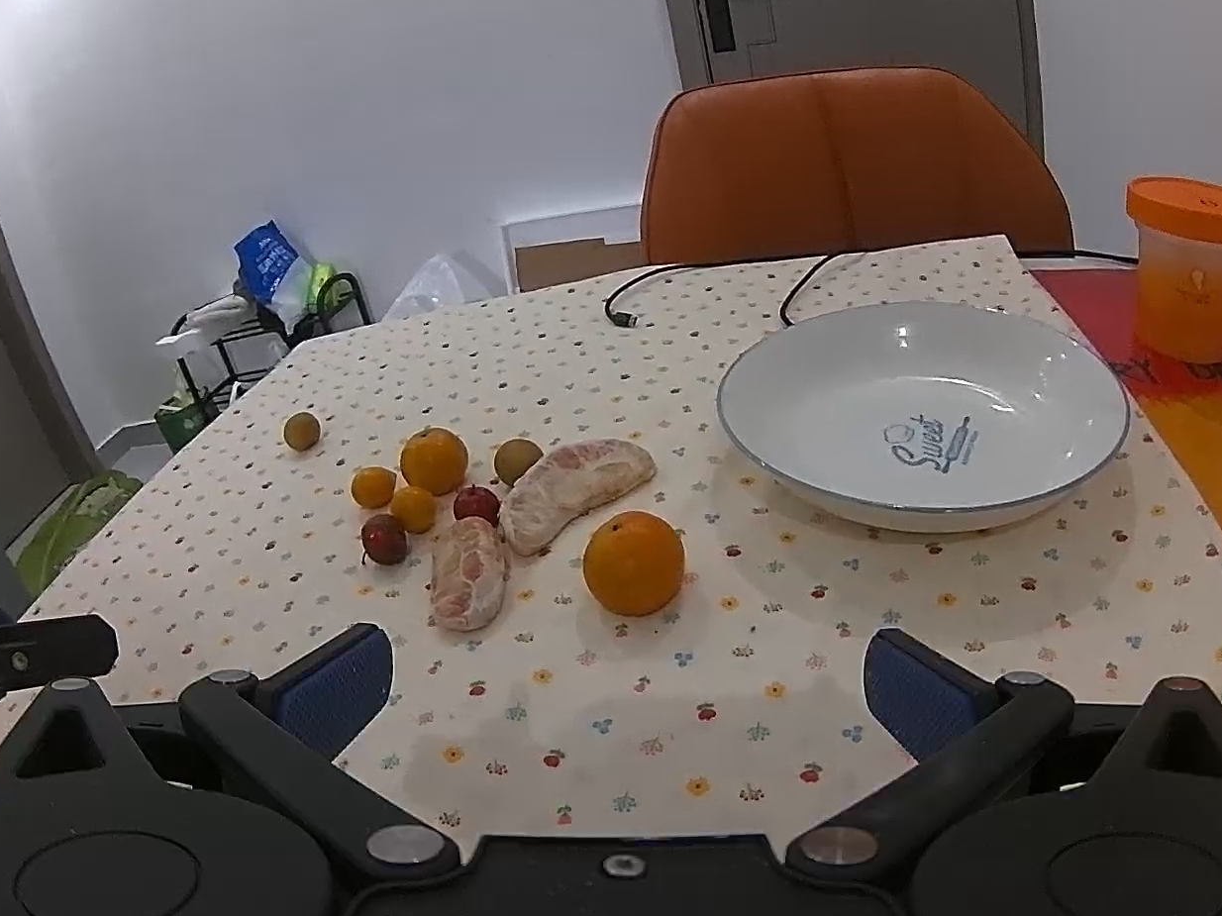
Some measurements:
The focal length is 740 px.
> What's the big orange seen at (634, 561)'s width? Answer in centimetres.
It's about 4.2 centimetres across.
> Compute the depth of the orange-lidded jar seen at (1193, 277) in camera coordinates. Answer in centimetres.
Estimated at 35.2 centimetres.
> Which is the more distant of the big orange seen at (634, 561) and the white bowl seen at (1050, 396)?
The white bowl, I'd say.
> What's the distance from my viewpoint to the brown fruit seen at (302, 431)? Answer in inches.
I'd estimate 19.4 inches.
